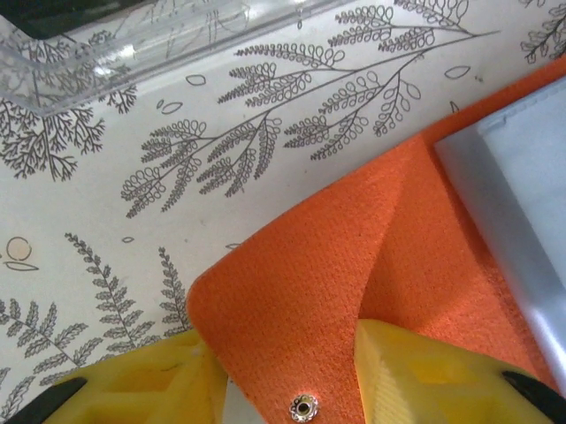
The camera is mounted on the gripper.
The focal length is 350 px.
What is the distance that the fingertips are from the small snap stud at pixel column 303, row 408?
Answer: I'd put it at 18 millimetres.
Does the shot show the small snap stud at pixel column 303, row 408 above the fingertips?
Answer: No.
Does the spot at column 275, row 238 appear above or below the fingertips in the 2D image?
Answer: The spot at column 275, row 238 appears above the fingertips in the 2D image.
